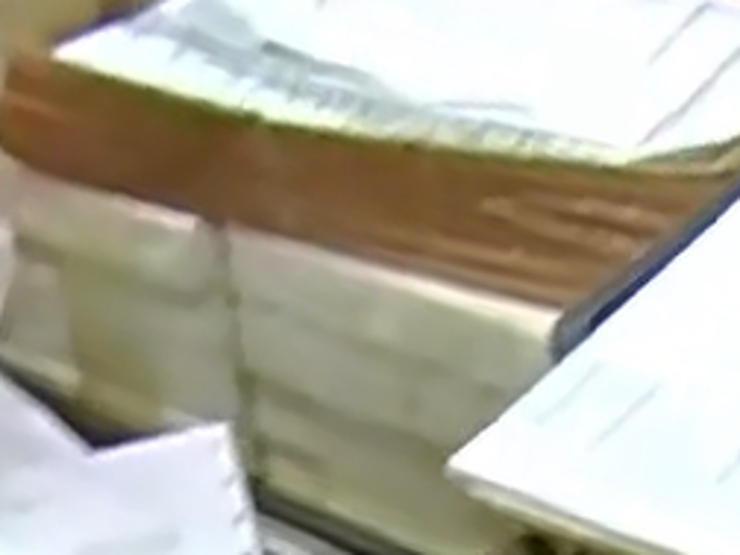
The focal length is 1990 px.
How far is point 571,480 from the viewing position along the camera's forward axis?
51.8cm

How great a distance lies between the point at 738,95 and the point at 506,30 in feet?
0.38

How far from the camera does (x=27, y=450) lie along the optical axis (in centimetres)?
68.9

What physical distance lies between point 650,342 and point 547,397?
38 mm

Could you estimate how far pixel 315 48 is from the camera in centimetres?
88.6

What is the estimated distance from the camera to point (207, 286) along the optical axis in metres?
0.84

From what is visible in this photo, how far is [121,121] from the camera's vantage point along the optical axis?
0.84 m

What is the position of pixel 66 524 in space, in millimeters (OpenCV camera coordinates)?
(-103, 84, 683)

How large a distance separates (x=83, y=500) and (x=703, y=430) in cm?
24.4

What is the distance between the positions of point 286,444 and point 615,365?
0.36m

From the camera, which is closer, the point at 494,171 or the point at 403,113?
the point at 494,171

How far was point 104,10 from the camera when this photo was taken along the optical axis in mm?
910

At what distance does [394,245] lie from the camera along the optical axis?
77.5 centimetres

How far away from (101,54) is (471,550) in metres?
0.26

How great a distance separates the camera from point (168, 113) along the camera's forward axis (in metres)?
0.82

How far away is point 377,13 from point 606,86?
11.9 cm

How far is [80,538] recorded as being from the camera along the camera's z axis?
0.68 m

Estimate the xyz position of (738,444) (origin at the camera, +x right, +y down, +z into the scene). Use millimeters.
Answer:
(99, 45, 528)

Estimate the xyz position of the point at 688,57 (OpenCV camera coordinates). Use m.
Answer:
(0.139, -0.096, 0.863)
